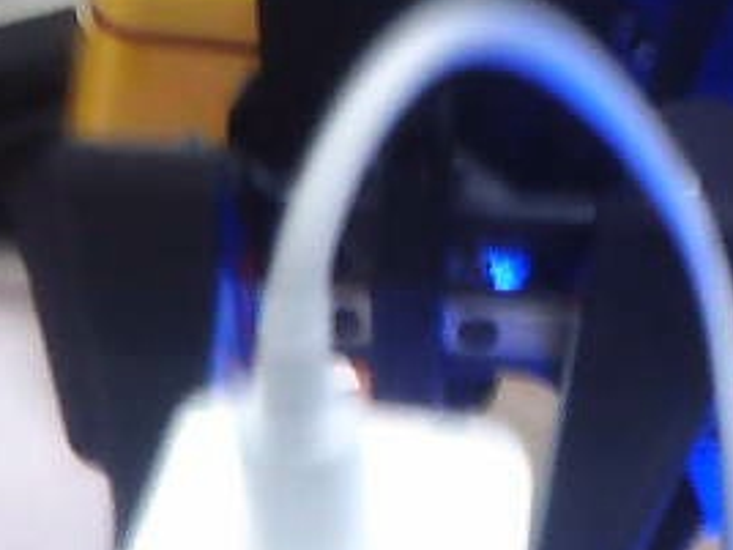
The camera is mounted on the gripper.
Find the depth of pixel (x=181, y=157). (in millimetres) 165 millimeters
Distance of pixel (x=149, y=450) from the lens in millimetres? 143 millimeters
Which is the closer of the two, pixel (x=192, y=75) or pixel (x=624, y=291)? pixel (x=624, y=291)
